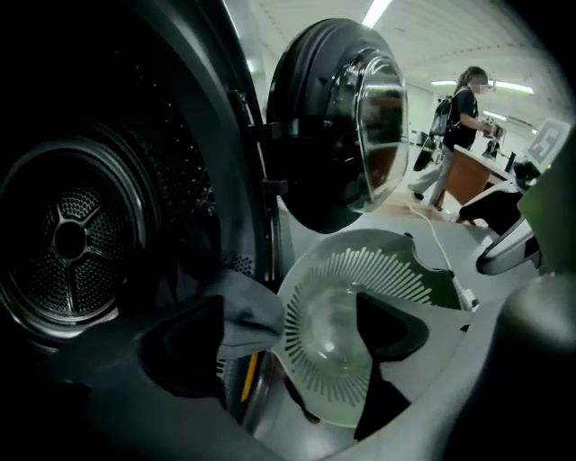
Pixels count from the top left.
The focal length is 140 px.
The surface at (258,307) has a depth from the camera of 0.17 m.
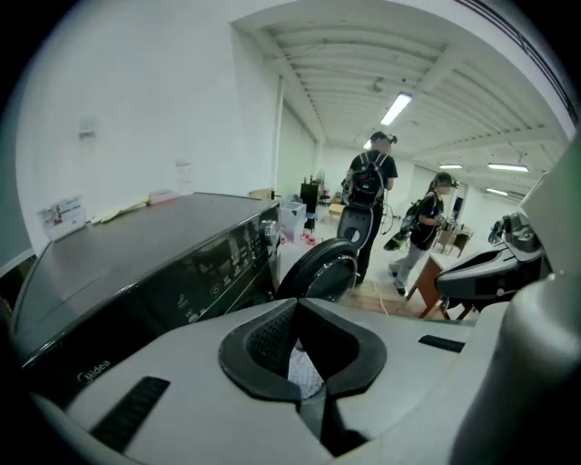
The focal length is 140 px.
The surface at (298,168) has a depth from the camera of 3.41 m.
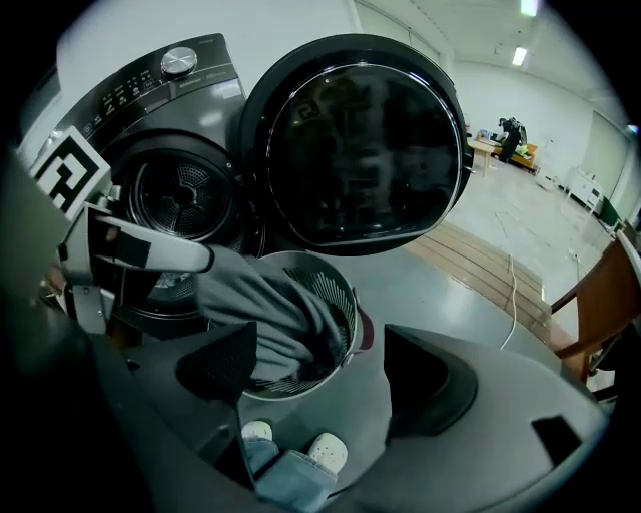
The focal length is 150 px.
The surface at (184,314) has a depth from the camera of 0.35 m.
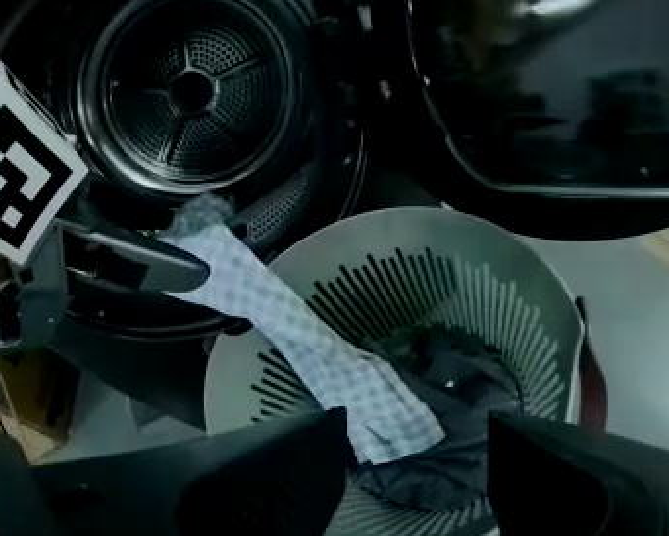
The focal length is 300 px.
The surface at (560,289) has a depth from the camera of 0.19 m.
